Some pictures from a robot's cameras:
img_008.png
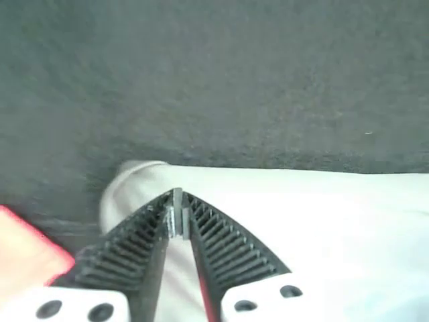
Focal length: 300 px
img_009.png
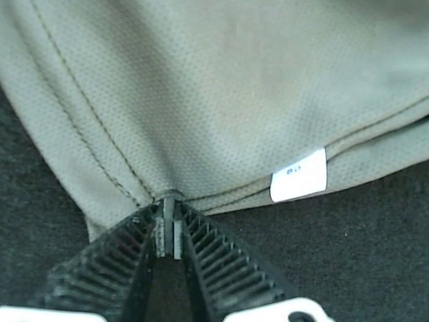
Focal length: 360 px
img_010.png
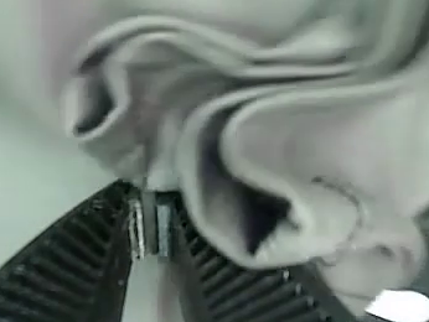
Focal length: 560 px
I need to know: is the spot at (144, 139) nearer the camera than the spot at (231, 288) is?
no
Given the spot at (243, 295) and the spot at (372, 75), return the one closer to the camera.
the spot at (243, 295)
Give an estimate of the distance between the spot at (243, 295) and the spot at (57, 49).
approx. 3.1 inches
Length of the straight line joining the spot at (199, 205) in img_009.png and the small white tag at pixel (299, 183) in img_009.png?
approx. 1.7 inches
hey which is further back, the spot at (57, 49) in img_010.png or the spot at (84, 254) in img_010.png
the spot at (57, 49) in img_010.png
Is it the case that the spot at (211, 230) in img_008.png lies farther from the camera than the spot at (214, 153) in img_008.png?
no
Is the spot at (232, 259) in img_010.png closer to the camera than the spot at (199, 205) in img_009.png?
yes
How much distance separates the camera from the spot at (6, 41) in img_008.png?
approx. 6.9 inches
